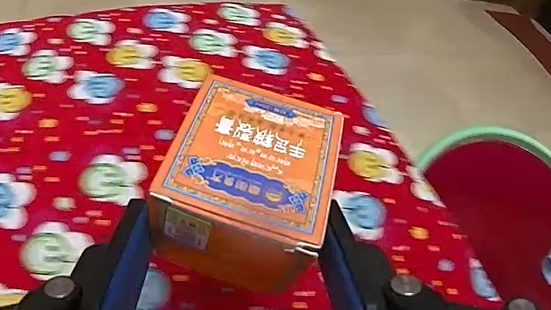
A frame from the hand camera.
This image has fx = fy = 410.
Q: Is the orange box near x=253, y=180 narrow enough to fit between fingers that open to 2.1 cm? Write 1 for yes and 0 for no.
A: 0
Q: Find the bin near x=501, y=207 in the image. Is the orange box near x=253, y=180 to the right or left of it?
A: Left
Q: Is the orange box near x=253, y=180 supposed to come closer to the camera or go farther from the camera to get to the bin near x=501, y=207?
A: Farther
